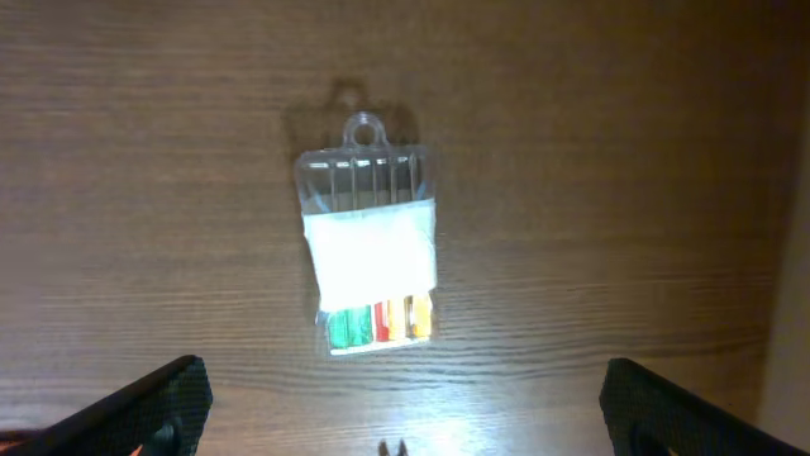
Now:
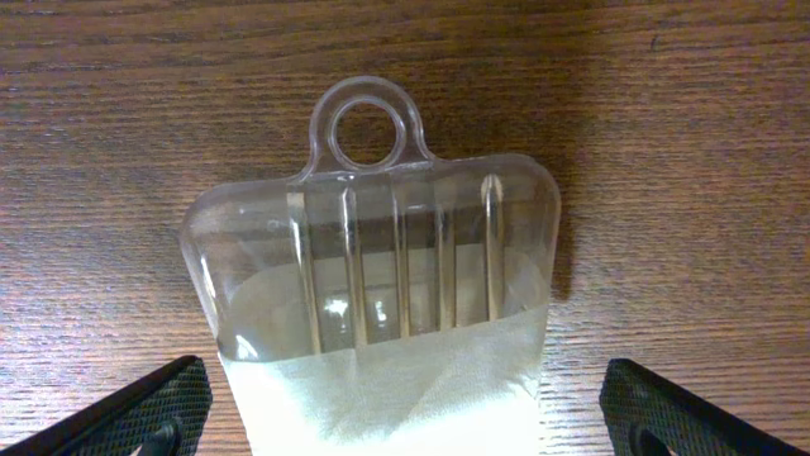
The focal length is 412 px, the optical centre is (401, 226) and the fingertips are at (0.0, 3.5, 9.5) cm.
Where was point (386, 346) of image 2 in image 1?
[372, 210]
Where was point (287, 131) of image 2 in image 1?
[325, 135]
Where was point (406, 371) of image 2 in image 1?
[380, 220]
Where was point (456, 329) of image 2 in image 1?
[398, 204]
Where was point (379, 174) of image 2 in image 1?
[371, 145]
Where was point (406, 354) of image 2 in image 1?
[380, 213]
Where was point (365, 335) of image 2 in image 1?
[364, 207]
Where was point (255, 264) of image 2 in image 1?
[323, 177]
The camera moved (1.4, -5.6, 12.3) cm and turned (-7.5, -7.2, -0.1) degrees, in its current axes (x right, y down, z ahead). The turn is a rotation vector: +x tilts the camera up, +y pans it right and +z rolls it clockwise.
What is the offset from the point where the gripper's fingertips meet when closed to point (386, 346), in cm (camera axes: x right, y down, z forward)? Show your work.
Same point in image 1: (372, 210)
Lens distortion: small
Corrected for the turn = (372, 210) rotated by (7.5, 7.2, 0.1) degrees = (424, 155)
Shift in y = 155 - 346 = -191 px
Pixels from centre = 155 - 226 = -71 px
Depth = (focal length * move down - pixels from centre * move ahead) / shift = (412 * (-5.6) - (-71) * 12.3) / (-191) = (-2307.2 - (-873.3)) / (-191) = -1433.9 / (-191) = 7.5 cm
Right of the camera = (x - centre x) * depth / focal length = (386 - 401) * 7.5 / 412 = -0.3 cm
Down from the camera = (y - centre y) * depth / focal length = (346 - 226) * 7.5 / 412 = 2.2 cm
Offset = (right, down, depth) - fingertips = (-0.3, 2.2, 7.5) - (0.0, 3.5, 9.5) = (-0.3, -1.3, -2.0) cm
Would the fingertips close on that exact spot? no
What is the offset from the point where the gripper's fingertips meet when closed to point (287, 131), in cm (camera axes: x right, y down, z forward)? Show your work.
Same point in image 1: (325, 135)
Lens distortion: small
Corrected for the turn = (325, 135) rotated by (7.5, 7.2, 0.1) degrees = (376, 78)
Shift in x = 376 - 287 = 89 px
Pixels from centre = 376 - 401 = -25 px
Depth = (focal length * move right - pixels from centre * move ahead) / shift = (412 * 1.4 - (-25) * 12.3) / 89 = (576.8 - (-307.5)) / 89 = 884.3 / 89 = 9.9 cm
Right of the camera = (x - centre x) * depth / focal length = (287 - 401) * 9.9 / 412 = -2.7 cm
Down from the camera = (y - centre y) * depth / focal length = (131 - 226) * 9.9 / 412 = -2.3 cm
Offset = (right, down, depth) - fingertips = (-2.7, -2.3, 9.9) - (0.0, 3.5, 9.5) = (-2.7, -5.8, 0.4) cm
Would the fingertips close on that exact spot? no
